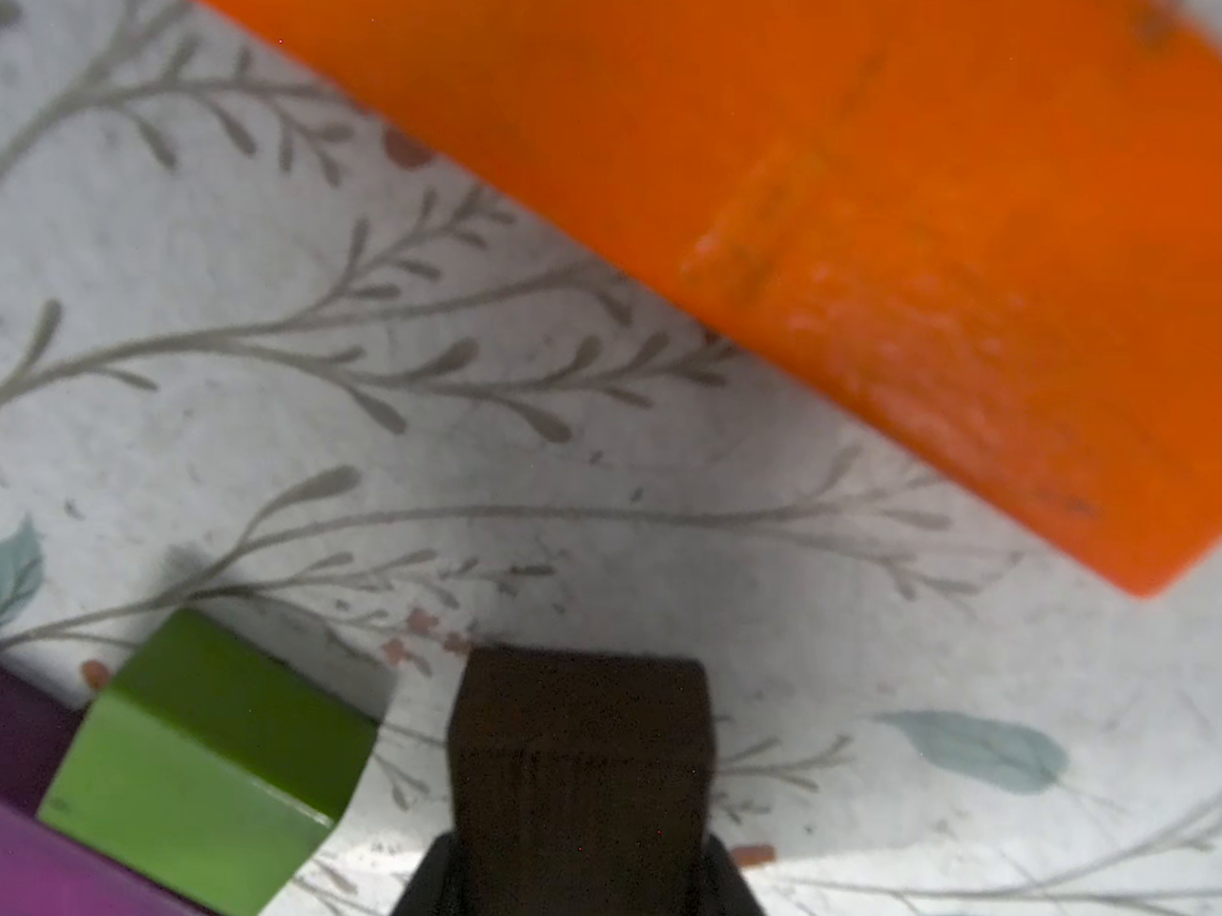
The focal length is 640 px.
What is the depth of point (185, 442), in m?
0.07
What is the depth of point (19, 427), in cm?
7.3
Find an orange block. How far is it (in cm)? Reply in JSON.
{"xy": [1023, 271], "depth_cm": 4.5}
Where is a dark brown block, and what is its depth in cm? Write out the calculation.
Position in the image: (615, 852)
Endpoints: (460, 841), (699, 857)
Size in the image = sqrt((699 - 460)^2 + (857 - 841)^2) = 240 px
Physical size: about 2.8 cm
Depth = focal length * physical size / size in the image = 640 * 2.8 / 240 = 7.5 cm
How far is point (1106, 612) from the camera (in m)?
0.07
